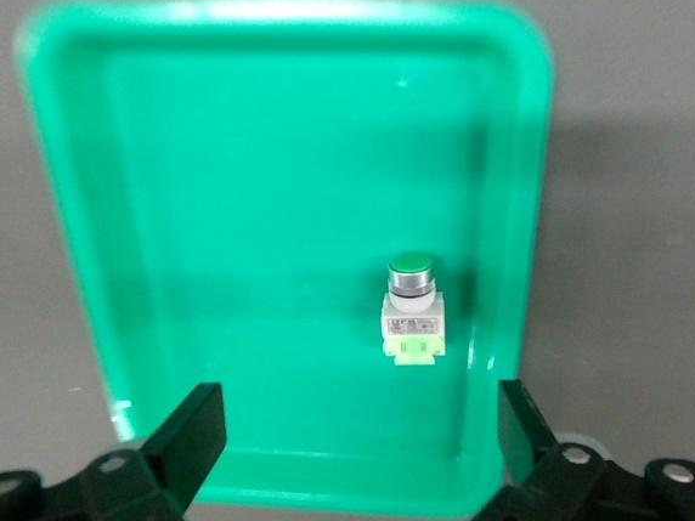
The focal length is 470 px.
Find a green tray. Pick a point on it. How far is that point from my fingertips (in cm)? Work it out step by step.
Where the fingertips would meet: pixel (363, 412), depth ≈ 16.4 cm
Green tray: pixel (182, 157), depth ≈ 27.5 cm
Ahead = object depth − fingertip depth = 27.5 − 16.4 = 11.1 cm
Right of the fingertips ≈ -11.3 cm
Down from the fingertips ≈ -10.8 cm
Straight-line distance = √(ahead² + right² + down²) = √(11.1² + (-11.3)² + (-10.8)²) = 19.2 cm
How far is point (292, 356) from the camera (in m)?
0.322
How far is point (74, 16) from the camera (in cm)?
23.1
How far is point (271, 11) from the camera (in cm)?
22.5
